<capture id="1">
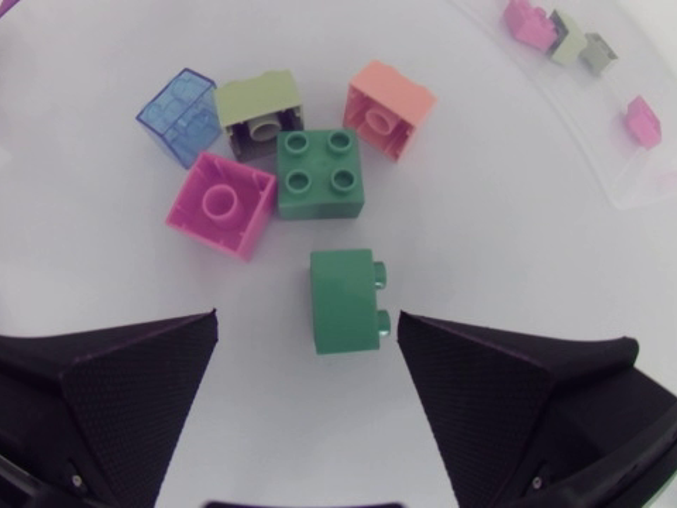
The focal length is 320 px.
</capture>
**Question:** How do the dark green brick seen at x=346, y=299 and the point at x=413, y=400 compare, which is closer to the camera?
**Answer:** The dark green brick seen at x=346, y=299.

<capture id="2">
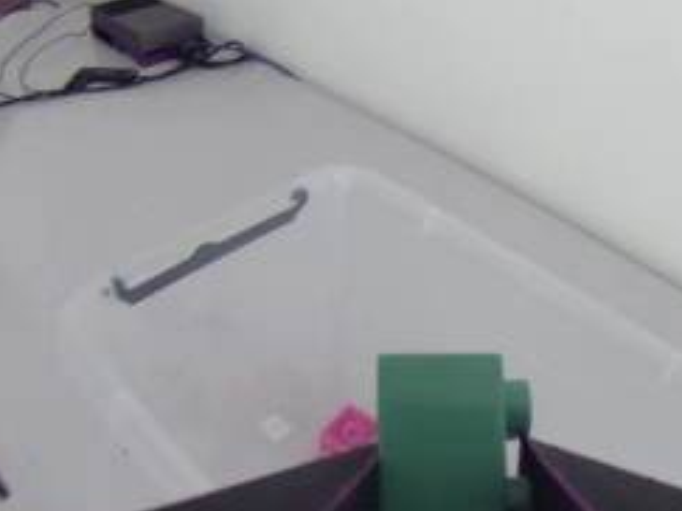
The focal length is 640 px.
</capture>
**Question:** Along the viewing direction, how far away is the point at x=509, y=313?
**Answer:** 30.2 centimeters.

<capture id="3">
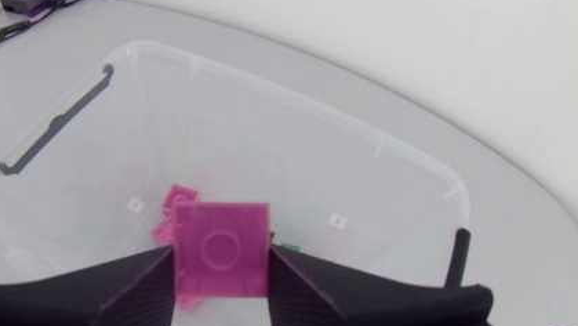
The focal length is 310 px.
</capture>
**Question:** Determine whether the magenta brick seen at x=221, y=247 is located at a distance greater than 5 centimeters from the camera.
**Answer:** Yep.

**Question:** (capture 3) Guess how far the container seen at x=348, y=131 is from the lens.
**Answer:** 20.0 centimeters.

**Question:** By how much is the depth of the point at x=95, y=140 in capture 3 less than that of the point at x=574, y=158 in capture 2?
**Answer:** 37.5 centimeters.

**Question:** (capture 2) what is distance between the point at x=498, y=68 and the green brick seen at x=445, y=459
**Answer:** 60.0 centimeters.

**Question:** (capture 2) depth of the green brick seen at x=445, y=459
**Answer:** 9.3 centimeters.

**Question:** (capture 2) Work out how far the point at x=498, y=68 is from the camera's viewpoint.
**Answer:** 63.0 centimeters.

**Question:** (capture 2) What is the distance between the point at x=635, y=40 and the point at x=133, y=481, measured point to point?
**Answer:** 53.3 centimeters.

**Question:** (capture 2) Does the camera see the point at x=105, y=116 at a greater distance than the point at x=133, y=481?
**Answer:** Yep.

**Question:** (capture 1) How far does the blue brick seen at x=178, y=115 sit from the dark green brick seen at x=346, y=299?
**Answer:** 9.4 centimeters.

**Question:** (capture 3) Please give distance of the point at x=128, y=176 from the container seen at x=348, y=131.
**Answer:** 22.0 centimeters.

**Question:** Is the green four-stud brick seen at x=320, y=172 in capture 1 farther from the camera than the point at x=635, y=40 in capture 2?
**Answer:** Nope.

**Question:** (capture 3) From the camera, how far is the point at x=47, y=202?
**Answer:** 19.9 centimeters.

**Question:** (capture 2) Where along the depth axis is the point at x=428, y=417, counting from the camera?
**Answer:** 9.5 centimeters.

